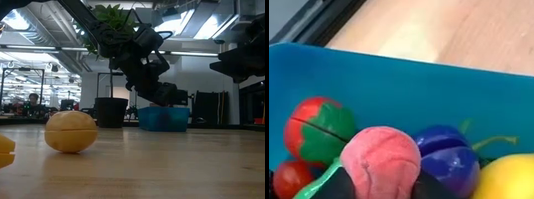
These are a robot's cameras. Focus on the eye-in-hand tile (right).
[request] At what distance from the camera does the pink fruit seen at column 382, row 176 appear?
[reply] around 9 centimetres
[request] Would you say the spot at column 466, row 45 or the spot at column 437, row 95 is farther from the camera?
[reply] the spot at column 466, row 45
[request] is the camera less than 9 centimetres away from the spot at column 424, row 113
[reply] nope
